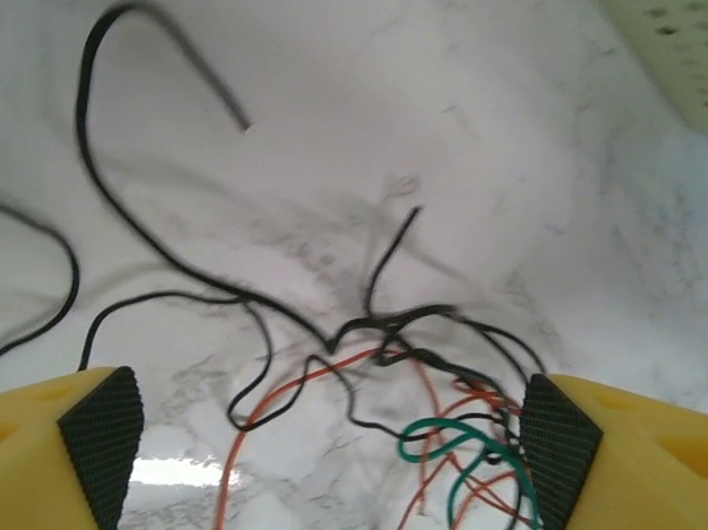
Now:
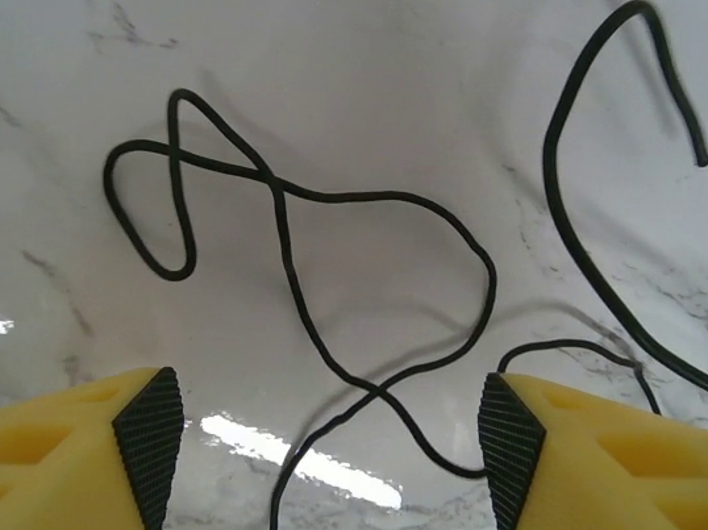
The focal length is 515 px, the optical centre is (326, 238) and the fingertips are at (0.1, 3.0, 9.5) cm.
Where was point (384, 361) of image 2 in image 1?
out of view
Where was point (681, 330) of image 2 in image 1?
[279, 269]
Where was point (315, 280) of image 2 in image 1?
out of view
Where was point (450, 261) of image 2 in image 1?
[25, 245]
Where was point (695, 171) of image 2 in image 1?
[241, 133]
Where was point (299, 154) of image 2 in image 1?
out of view
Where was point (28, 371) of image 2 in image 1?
out of view
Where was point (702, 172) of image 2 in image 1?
[250, 133]
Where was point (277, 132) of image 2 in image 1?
out of view
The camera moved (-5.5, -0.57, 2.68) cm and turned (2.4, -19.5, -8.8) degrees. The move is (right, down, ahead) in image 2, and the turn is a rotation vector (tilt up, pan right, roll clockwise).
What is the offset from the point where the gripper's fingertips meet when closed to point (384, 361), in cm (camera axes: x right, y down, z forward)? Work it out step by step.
In image 1: out of view, so can't triangulate
Estimated depth ≈ 11.5 cm
Right of the camera = (x - centre x) · depth / focal length = (384 - 326) · 11.5 / 515 = 1.3 cm
Down from the camera = (y - centre y) · depth / focal length = (361 - 238) · 11.5 / 515 = 2.7 cm
From the fingertips = (right, down, depth) - fingertips = (1.3, 2.7, 11.5) - (0.1, 3.0, 9.5) = (1.2, -0.3, 2.0) cm
If I closed now, would that point be between the fingertips? no
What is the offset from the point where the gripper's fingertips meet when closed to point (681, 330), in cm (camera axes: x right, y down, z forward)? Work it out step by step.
In image 1: (279, 269)
Lens distortion: small
Corrected for the turn = (279, 269) rotated by (-2.4, 19.5, 8.8) degrees = (450, 298)
Disparity in x = 450 - 681 = -231 px
Pixels from centre = 450 - 326 = 124 px
Depth = (focal length · move right - pixels from centre · move ahead) / disparity = (515 · (-5.5) - 124 · 2.68) / (-231) = (-2832.5 - 332.32) / (-231) = -3164.82 / (-231) = 13.7 cm
Right of the camera ≈ 9.6 cm
Down from the camera ≈ 2.5 cm
From the fingertips = (right, down, depth) - fingertips = (9.6, 2.5, 13.7) - (0.1, 3.0, 9.5) = (9.5, -0.5, 4.2) cm
If I closed now, would that point be between the fingertips? no
